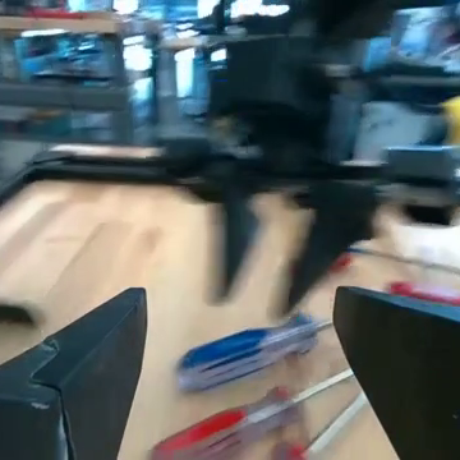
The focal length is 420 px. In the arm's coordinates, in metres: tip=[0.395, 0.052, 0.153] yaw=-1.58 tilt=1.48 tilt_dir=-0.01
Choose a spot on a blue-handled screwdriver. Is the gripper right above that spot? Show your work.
Blue-handled screwdriver: at (253, 352)
Where the gripper would land: below the picture
Gap right in the picture ≈ 0.021 m
Gap up in the picture ≈ 0.137 m
Picture right, in the arm's axes = (cos(yaw), sin(yaw)) = (cos(-1.58), sin(-1.58)) = (-0.009, -1.000)
Picture up, in the arm's axes = (-sin(yaw), cos(yaw)) = (1.000, -0.009)
Move = gap right × picture right + gap up × picture up = 0.021 × (-0.009, -1.000) + 0.137 × (1.000, -0.009) = (0.137, -0.022) m
New position = tip + move = (0.395, 0.052) + (0.137, -0.022) = (0.532, 0.030) m
Distance to move = √(0.137² + (-0.022)²) = 0.139 m
Lined up (within 0.02 m)? 0.139 ≥ 0.02, so no
